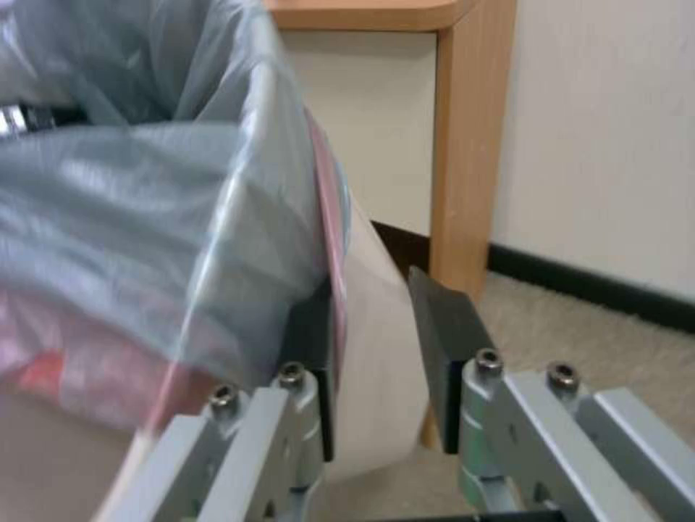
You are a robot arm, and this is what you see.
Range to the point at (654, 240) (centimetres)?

Roughly 60.9 centimetres.

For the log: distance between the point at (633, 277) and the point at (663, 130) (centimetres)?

Roughly 21.3 centimetres.

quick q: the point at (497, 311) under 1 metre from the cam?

Yes.

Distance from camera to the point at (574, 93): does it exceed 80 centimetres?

No.

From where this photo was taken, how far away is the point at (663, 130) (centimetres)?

Roughly 53.8 centimetres.

